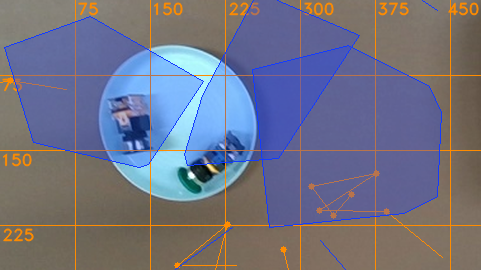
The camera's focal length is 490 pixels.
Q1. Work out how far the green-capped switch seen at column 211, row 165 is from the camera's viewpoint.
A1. ~55.5 cm

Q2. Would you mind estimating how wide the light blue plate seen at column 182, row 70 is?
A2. ~18.7 cm

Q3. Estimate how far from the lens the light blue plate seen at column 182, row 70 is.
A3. ~57.3 cm

